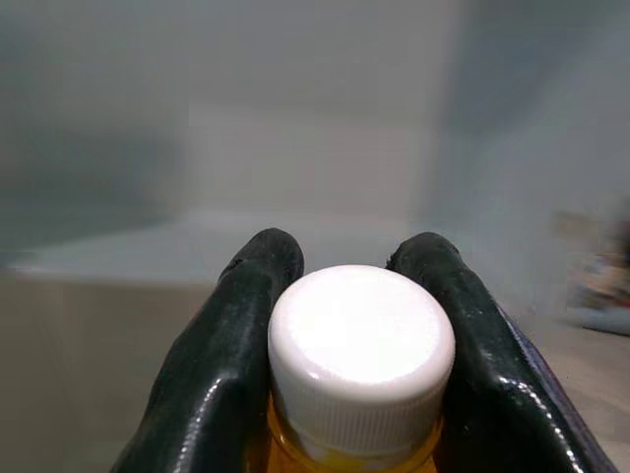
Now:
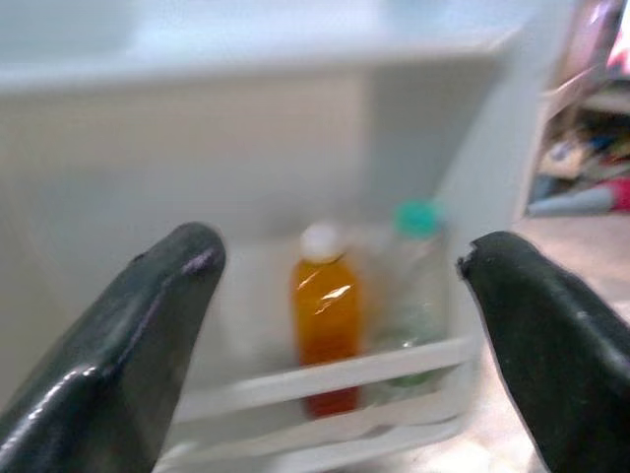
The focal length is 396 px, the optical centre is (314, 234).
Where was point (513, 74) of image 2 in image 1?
hidden
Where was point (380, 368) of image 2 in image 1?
out of view
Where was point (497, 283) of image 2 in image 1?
on the gripper
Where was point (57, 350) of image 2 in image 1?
on the gripper
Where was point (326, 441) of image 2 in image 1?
out of view
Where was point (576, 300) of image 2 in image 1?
on the gripper
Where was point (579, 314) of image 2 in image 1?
on the gripper
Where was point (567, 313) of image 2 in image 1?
on the gripper
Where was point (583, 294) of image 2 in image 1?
on the gripper
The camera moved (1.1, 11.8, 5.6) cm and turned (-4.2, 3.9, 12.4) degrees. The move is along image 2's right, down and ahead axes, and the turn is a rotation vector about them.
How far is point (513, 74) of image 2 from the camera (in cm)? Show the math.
Same point in image 1: hidden, so can't triangulate
Depth by eye ≈ 20.3 cm
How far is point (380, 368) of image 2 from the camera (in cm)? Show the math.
Same point in image 1: out of view, so can't triangulate
Depth by eye ≈ 29.8 cm
